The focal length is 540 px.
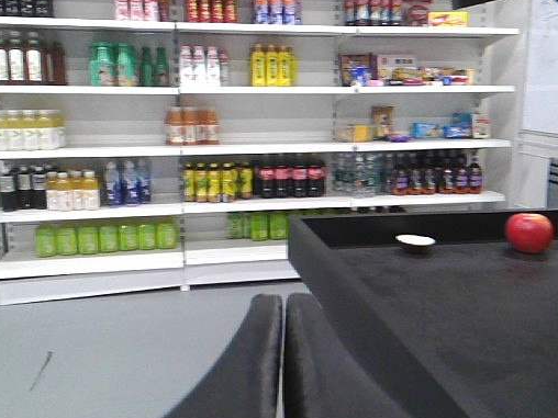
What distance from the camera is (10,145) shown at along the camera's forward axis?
2502 millimetres

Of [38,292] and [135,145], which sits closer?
[38,292]

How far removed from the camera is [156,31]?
2658mm

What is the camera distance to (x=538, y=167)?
99.45 inches

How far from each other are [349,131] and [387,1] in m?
0.691

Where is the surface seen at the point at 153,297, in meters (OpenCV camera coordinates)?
(-0.611, 0.432, 2.656)

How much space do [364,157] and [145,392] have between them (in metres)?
1.646

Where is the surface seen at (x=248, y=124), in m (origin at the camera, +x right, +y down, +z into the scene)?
(-0.169, -0.468, 2.998)

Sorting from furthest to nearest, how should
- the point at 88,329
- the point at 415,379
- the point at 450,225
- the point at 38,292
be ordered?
the point at 38,292, the point at 88,329, the point at 450,225, the point at 415,379

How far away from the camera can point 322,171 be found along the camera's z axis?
115.52 inches

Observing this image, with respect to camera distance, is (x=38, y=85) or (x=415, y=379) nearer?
(x=415, y=379)

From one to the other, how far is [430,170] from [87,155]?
1.784 meters

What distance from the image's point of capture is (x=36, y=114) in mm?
2512

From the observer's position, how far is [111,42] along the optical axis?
2.719 metres

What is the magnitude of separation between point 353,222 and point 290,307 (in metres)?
1.065

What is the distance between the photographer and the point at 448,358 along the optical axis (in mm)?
729

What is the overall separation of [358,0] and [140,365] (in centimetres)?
202.5

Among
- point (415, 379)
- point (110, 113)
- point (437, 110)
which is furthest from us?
point (437, 110)

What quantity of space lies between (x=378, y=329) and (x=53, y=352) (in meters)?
1.791

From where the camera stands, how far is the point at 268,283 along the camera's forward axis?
284.7 centimetres

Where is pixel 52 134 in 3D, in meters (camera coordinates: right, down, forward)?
(-1.052, -0.347, 2.538)

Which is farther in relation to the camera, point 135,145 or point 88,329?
point 135,145

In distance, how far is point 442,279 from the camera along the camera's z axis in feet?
3.347
